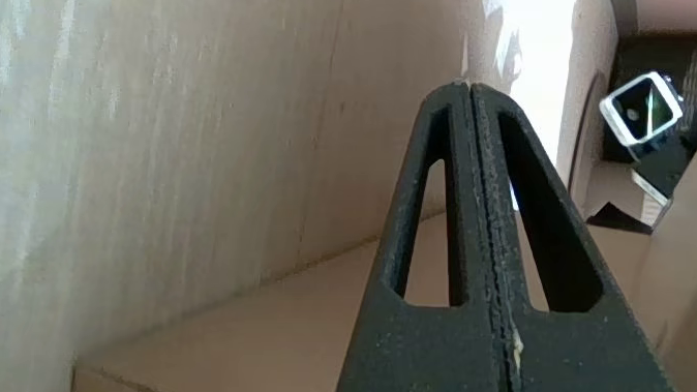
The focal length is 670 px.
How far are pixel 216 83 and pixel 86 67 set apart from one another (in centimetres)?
4.8

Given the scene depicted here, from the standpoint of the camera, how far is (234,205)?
23.2 centimetres

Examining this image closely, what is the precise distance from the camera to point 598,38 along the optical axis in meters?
0.934

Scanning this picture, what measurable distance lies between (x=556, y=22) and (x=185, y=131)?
1.814ft

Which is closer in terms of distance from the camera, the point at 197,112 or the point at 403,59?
the point at 197,112

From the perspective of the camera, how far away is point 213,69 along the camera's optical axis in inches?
8.14

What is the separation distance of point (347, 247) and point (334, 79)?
8.2cm

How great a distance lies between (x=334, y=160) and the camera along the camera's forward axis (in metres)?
0.288

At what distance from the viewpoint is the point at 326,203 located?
0.288 m

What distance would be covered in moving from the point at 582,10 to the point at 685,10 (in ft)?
1.122

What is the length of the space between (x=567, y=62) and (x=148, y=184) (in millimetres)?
646

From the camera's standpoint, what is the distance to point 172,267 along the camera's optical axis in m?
0.210

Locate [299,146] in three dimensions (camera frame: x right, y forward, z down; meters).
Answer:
(-0.018, 0.260, -0.019)

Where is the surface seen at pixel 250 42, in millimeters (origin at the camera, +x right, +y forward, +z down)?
(-32, 220, -50)

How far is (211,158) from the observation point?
21.5 centimetres

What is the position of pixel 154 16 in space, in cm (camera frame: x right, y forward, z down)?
(-5.1, 18.1, -4.8)

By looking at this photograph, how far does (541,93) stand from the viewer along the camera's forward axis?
64.1 centimetres

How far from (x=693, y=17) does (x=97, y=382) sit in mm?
1117

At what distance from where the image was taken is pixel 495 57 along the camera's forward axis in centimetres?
48.5
